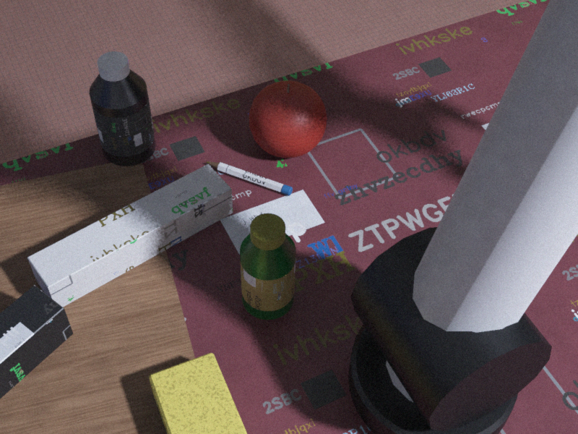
the bottle at (122, 111) camera depth: 0.803 metres.
the pencil at (252, 178) camera depth: 0.846 metres.
the surface at (52, 427) camera depth: 0.674 metres.
the box at (131, 235) camera depth: 0.755 metres.
the surface at (506, 283) camera depth: 0.532 metres.
the surface at (499, 82) camera depth: 0.963 metres.
distance camera to the surface at (287, 20): 2.045 metres.
the surface at (285, 272) camera depth: 0.697 metres.
